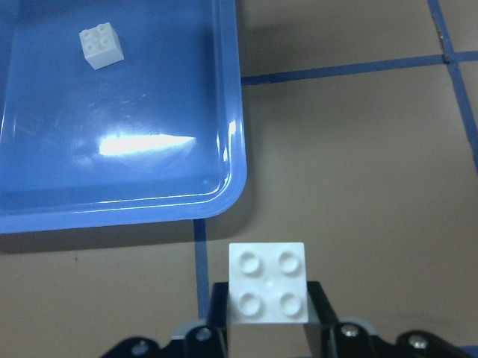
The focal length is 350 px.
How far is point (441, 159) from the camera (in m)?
0.29
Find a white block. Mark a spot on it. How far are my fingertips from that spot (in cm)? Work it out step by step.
Where the fingertips would meet: at (266, 303), depth ≈ 16.0 cm
White block: at (267, 279), depth ≈ 14.2 cm
Forward = object depth - fingertip depth = 14.2 - 16.0 = -1.8 cm
Right of the fingertips ≈ -0.1 cm
Down from the fingertips ≈ -1.7 cm
Total distance = sqrt(forward^2 + right^2 + down^2) = sqrt((-1.8)^2 + (-0.1)^2 + (-1.7)^2) = 2.5 cm
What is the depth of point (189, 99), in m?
0.33
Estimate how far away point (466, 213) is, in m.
0.28
